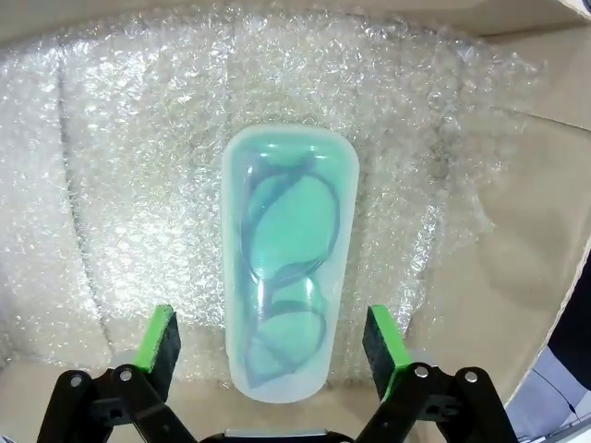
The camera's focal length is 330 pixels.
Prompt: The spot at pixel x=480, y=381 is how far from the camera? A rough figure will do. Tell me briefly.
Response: Around 88 mm.

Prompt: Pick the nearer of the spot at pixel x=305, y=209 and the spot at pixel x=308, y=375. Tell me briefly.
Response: That would be the spot at pixel x=305, y=209.

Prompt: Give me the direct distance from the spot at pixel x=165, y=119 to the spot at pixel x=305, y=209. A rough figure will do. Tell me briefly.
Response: Looks like 81 mm.

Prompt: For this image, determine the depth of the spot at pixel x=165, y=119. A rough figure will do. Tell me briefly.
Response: Maybe 150 mm.

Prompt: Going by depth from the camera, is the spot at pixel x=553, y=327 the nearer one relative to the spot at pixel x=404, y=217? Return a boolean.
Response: True

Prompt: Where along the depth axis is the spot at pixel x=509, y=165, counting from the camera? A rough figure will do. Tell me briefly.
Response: The depth is 119 mm.

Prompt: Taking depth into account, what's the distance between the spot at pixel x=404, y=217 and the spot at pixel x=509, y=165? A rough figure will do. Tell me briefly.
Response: It comes to 65 mm.

